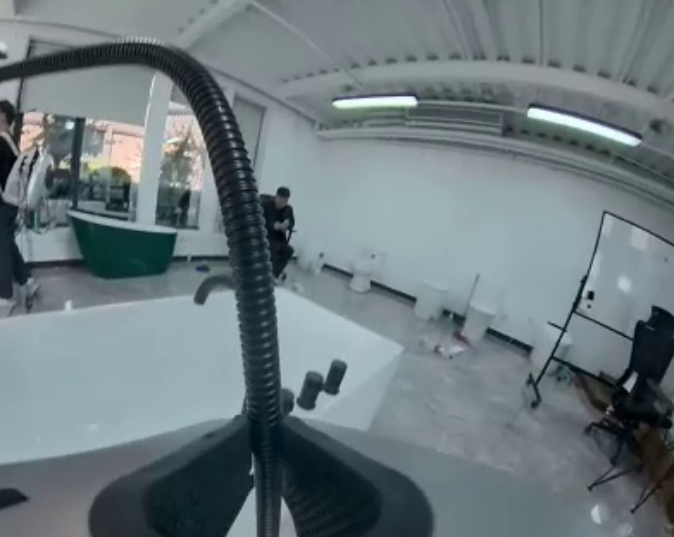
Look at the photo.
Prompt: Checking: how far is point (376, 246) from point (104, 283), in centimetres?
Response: Approximately 401.2 centimetres.

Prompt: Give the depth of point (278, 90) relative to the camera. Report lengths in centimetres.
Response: Approximately 357.1 centimetres.

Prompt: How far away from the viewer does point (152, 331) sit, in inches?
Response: Approximately 31.0 inches.

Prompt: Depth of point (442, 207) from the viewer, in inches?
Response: Approximately 156.9 inches.

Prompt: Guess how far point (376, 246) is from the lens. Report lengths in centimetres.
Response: Approximately 454.8 centimetres.

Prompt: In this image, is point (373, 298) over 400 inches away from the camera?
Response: No.

